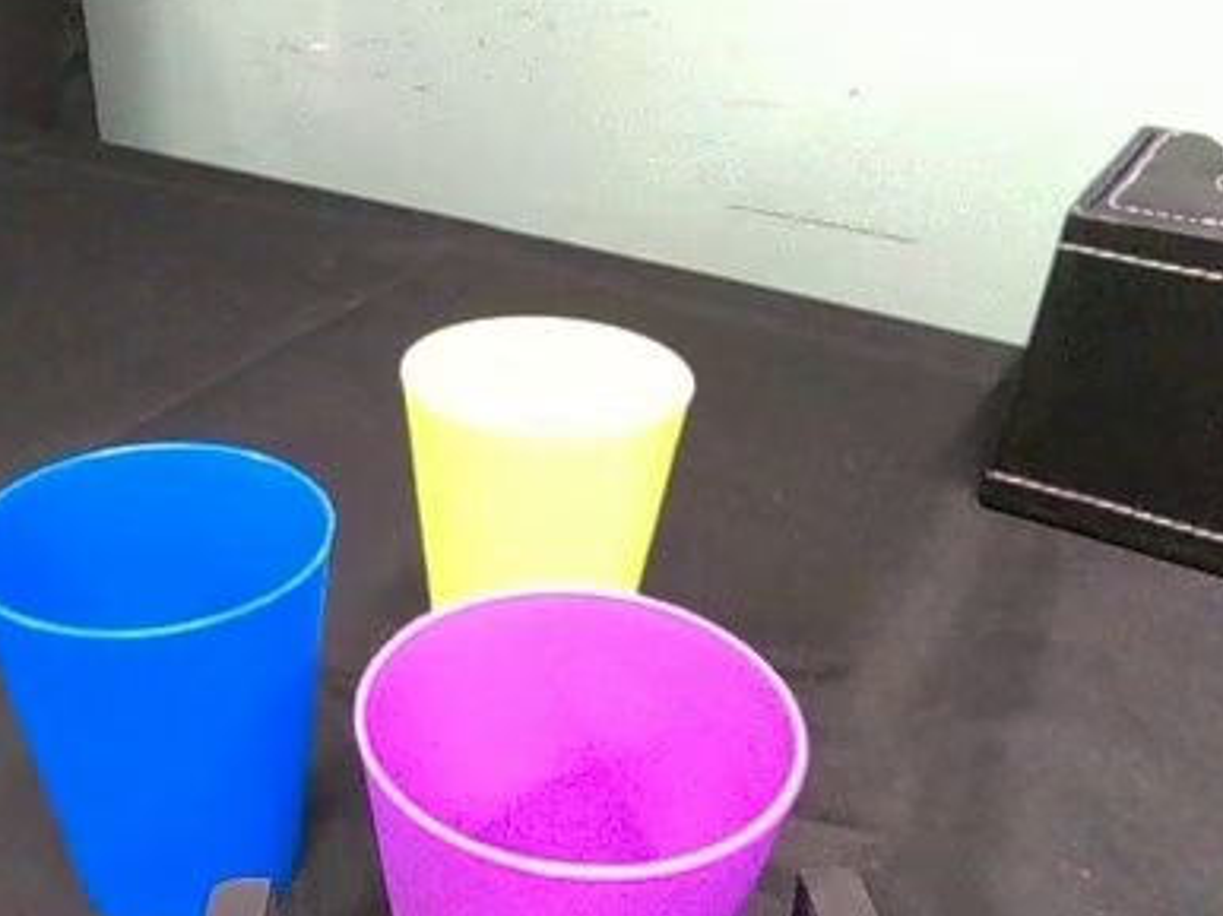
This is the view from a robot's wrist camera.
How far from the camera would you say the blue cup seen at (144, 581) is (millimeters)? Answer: Along the camera's viewing axis, the blue cup seen at (144, 581) is 253 mm out.
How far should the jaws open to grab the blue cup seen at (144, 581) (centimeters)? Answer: The width across the blue cup seen at (144, 581) works out to 5.4 cm.
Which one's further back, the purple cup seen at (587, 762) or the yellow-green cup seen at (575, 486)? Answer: Between the purple cup seen at (587, 762) and the yellow-green cup seen at (575, 486), the object deeper in the scene is the yellow-green cup.
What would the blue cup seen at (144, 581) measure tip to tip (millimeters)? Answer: End to end, the blue cup seen at (144, 581) spans about 89 mm.
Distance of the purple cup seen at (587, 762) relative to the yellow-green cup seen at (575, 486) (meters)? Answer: Measured point to point, the yellow-green cup seen at (575, 486) and the purple cup seen at (587, 762) are 0.061 m apart.
